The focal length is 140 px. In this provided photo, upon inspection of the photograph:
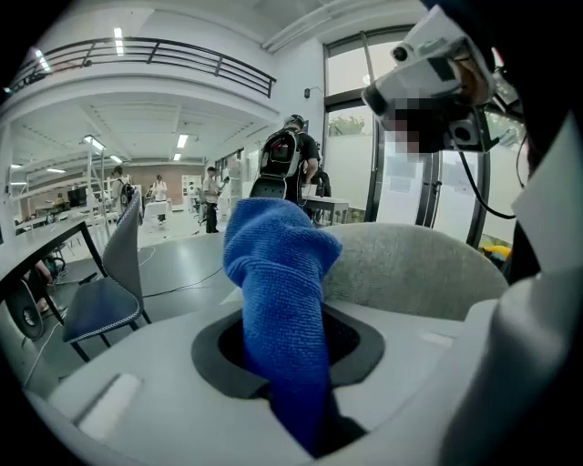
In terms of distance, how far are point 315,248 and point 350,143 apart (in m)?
2.53

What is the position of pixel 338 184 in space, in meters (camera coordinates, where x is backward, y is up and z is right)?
(-2.179, 0.785, 0.826)

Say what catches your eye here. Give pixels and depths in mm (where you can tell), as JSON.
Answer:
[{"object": "blue seat", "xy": [100, 296]}, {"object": "blue cloth", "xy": [278, 282], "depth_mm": 71}]

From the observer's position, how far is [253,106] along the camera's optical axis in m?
2.07

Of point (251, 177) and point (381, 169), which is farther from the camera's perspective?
point (251, 177)

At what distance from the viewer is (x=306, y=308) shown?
69 mm

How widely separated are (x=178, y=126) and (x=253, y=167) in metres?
2.23

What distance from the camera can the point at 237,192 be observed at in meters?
3.09

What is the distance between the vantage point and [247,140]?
10.903ft

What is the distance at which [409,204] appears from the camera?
1475mm

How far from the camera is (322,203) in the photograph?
4.182 ft

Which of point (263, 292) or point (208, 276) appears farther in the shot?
point (208, 276)

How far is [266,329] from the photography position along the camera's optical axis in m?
0.06

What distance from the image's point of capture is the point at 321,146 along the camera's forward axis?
7.069 ft

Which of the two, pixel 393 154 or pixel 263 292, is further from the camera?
pixel 393 154

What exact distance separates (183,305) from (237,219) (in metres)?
1.11

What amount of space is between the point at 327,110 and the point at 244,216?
3.07 metres

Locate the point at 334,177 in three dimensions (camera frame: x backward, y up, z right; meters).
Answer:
(-2.205, 0.923, 0.778)
